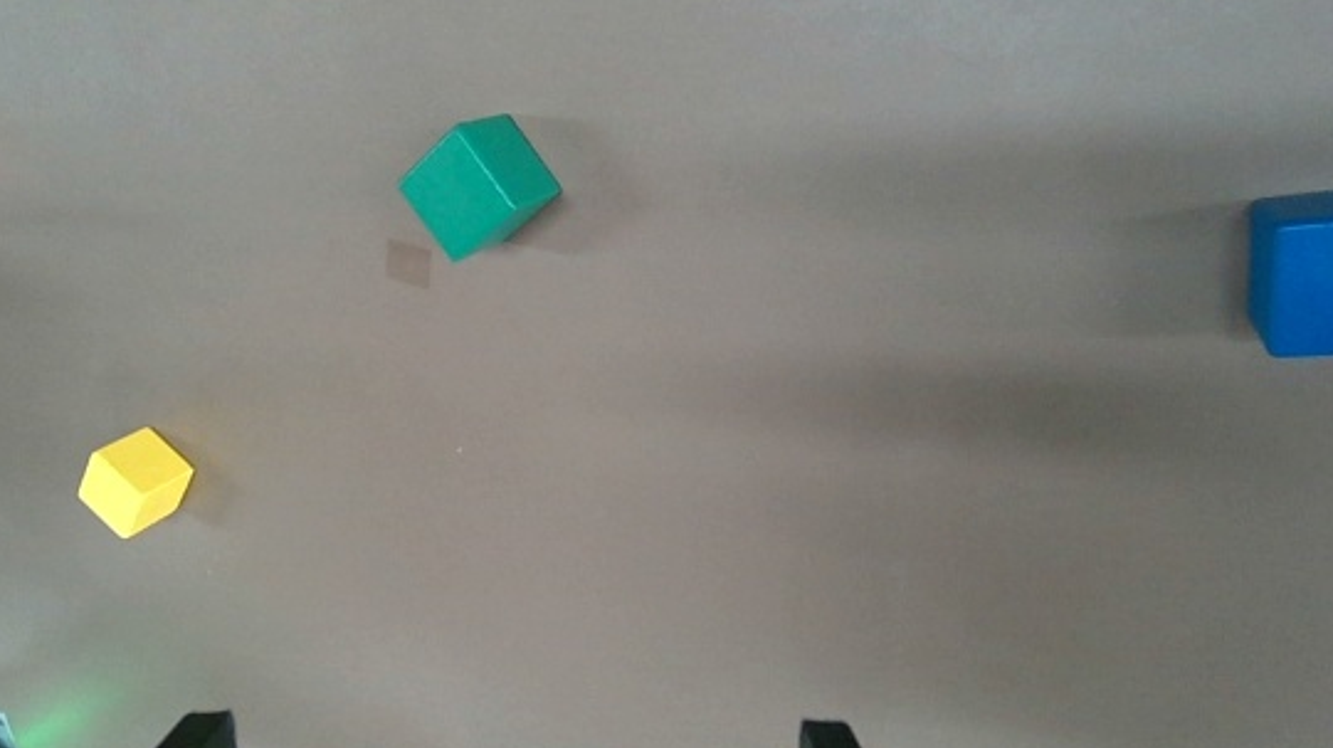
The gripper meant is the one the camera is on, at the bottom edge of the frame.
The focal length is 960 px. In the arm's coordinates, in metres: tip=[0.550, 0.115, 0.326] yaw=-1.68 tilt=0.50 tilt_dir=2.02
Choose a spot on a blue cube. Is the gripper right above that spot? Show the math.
Blue cube: pixel (1312, 267)
Where the gripper would land: (857, 282)
Error right in the picture: about 0.160 m
Error up in the picture: about 0.035 m
Picture right, in the arm's axes = (cos(yaw), sin(yaw)) = (cos(-1.68), sin(-1.68)) = (-0.109, -0.994)
Picture up, in the arm's axes = (-sin(yaw), cos(yaw)) = (0.994, -0.109)
Move = error right * picture right + error up * picture up = 0.160 * (-0.109, -0.994) + 0.035 * (0.994, -0.109) = (0.017, -0.163) m
Goal = tip + move = (0.550, 0.115) + (0.017, -0.163) = (0.567, -0.048) m
Length of the move = sqrt(0.017^2 + (-0.163)^2) = 0.164 m
Lined up (within 0.02 m)? 0.164 >= 0.02, so no
